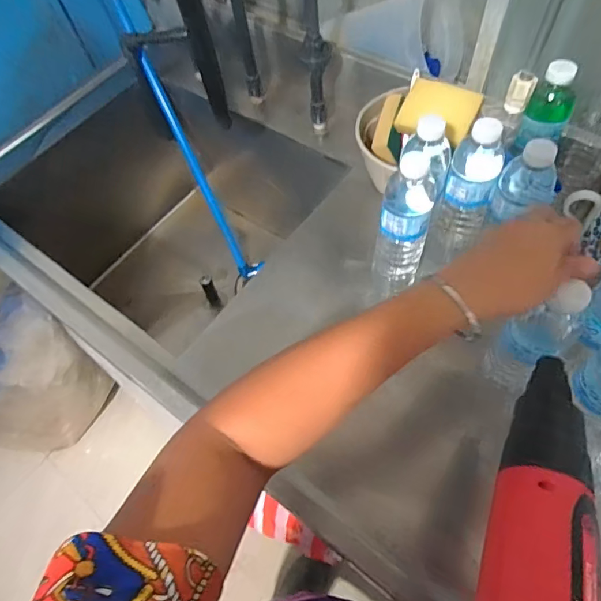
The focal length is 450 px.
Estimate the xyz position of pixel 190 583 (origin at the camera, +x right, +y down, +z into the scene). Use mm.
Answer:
(-56, 144, 231)

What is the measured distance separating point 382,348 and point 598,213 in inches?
16.78

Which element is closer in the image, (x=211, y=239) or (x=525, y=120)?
(x=525, y=120)

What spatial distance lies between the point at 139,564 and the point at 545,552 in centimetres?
24.5

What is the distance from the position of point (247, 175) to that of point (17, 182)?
0.505m

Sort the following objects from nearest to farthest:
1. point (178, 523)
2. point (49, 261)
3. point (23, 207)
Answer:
1. point (178, 523)
2. point (49, 261)
3. point (23, 207)

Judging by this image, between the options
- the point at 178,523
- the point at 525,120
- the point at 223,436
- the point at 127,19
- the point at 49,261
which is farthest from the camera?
the point at 127,19

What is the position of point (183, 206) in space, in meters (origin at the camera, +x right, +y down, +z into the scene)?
(-0.291, -0.232, 1.125)

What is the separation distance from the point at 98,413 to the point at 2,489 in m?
0.337

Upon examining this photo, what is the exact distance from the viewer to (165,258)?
1080 mm

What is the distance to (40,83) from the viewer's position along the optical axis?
1.023m

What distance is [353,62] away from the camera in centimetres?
74.5

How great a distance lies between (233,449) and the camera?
12.40 inches

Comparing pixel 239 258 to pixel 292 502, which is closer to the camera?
pixel 292 502

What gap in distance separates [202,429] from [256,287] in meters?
0.362

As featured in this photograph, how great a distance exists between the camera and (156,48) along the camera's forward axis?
0.896 metres

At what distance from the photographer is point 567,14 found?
1.970 ft

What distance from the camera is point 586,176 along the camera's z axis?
1.932 feet

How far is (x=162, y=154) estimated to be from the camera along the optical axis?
1.039 meters

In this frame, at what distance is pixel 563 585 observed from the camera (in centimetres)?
27.1

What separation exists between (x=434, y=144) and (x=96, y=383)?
3.624ft

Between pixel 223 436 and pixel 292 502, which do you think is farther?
pixel 292 502

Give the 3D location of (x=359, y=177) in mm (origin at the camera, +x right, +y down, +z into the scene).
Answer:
(93, -196, 725)
